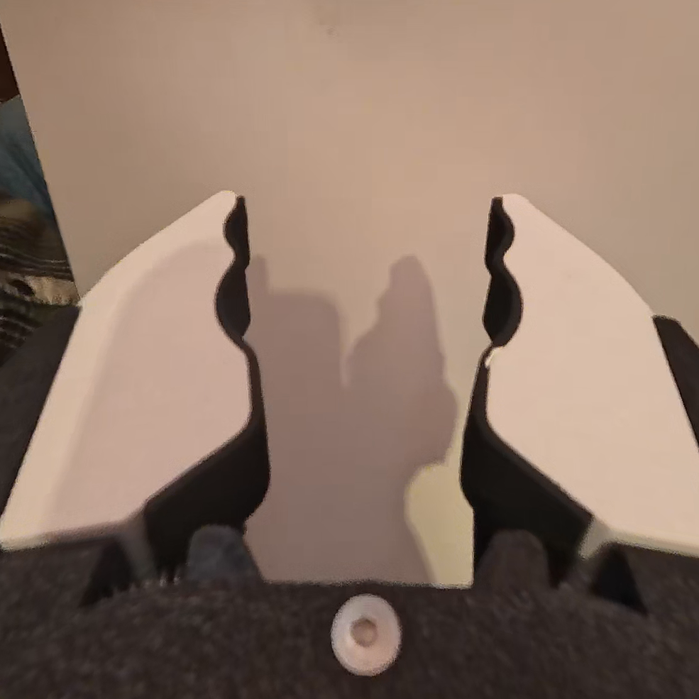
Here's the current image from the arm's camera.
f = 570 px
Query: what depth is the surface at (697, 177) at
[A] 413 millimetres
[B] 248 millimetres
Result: B
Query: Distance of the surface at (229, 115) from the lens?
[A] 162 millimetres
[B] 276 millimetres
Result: B
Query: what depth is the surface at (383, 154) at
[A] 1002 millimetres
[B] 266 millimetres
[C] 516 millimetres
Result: B
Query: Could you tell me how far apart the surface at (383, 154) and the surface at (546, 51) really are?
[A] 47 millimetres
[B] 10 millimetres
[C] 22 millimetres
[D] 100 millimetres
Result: D
